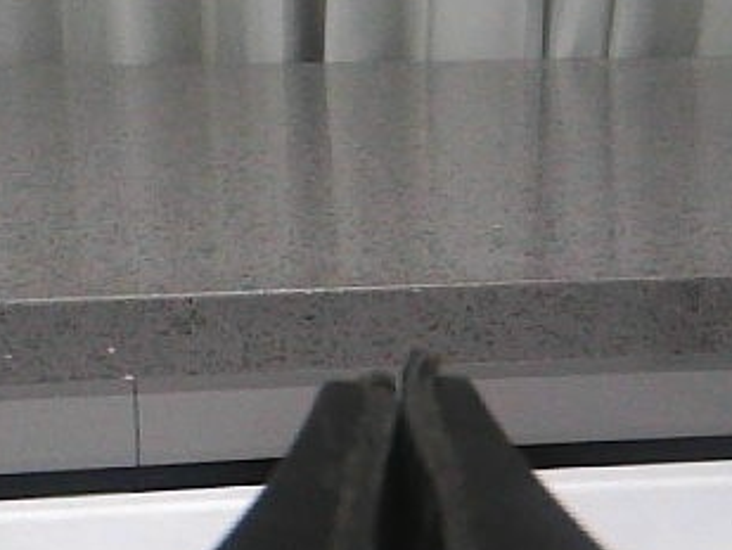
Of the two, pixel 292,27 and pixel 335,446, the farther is pixel 292,27.
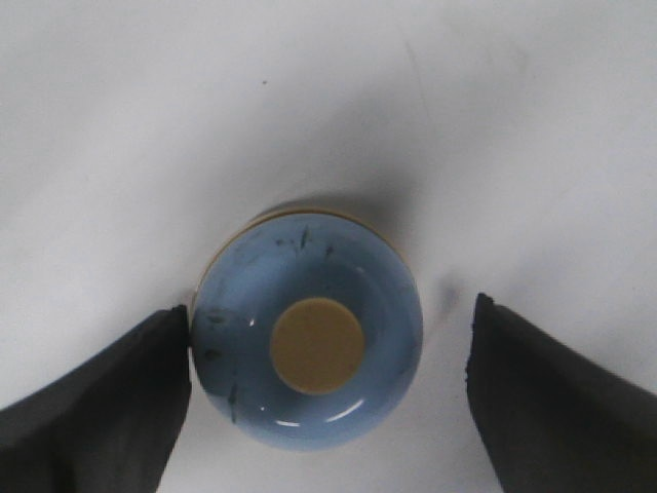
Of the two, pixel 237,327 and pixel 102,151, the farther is pixel 102,151.
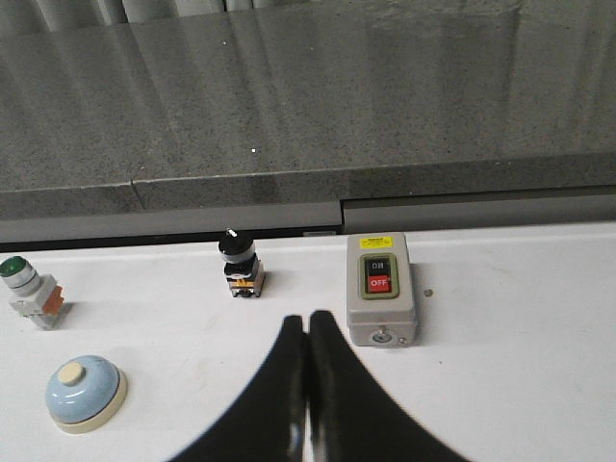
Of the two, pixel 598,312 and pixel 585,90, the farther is pixel 585,90.
